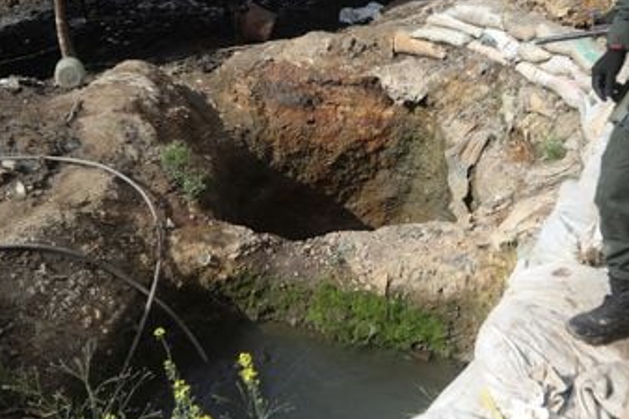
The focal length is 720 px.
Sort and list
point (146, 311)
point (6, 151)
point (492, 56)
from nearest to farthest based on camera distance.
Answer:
1. point (146, 311)
2. point (6, 151)
3. point (492, 56)

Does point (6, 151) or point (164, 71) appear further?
point (164, 71)

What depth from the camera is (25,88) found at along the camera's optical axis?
5696mm

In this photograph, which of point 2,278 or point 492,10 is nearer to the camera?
point 2,278

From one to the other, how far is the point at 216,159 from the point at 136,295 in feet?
5.58

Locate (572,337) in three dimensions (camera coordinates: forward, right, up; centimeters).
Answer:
(242, 83, -40)

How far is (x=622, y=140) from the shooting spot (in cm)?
221

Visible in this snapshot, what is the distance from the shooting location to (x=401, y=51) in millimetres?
6272

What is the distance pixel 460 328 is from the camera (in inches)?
161

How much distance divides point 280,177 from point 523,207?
250cm

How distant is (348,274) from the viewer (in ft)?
13.9

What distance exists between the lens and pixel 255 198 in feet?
19.3

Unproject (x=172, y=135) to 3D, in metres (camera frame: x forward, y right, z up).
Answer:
(5.16, -1.05, 0.55)

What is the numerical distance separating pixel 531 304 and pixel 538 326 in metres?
0.15

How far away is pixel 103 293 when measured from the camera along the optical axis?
12.8 ft

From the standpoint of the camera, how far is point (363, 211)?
6208 millimetres

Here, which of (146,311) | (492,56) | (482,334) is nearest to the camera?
(482,334)

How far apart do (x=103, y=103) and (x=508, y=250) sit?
311cm

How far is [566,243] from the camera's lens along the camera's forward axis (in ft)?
9.65

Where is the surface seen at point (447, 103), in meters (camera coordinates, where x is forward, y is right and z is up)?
(5.89, 1.08, 0.89)

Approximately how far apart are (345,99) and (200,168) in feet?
5.46

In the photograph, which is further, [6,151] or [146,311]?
[6,151]

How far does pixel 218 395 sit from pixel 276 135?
2630 millimetres
